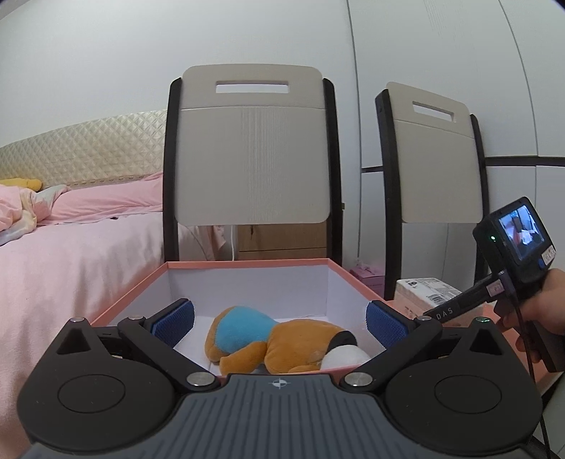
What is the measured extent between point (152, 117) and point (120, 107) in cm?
25.8

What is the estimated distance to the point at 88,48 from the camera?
1048mm

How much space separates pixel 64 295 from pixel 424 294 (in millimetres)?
438

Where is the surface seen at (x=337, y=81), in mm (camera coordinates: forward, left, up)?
(1325, -310, 834)

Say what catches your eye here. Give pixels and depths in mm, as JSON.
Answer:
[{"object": "big pink box", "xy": [246, 263], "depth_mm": 463}]

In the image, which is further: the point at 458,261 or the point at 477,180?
the point at 458,261

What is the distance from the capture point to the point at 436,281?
381 millimetres

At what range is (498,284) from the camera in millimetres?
173

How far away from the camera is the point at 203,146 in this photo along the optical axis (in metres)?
0.471

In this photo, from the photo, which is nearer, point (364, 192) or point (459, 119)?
point (459, 119)

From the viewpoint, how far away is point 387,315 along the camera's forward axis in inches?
4.52

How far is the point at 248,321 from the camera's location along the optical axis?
0.330m

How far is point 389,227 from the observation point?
531mm

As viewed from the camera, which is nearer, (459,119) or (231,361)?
(231,361)

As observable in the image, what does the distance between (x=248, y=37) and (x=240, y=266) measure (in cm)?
137.5

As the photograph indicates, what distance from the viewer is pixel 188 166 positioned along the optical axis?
1.535ft

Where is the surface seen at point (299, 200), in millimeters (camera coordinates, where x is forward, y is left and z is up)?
(497, -31, 53)

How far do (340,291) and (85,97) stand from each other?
1.652m
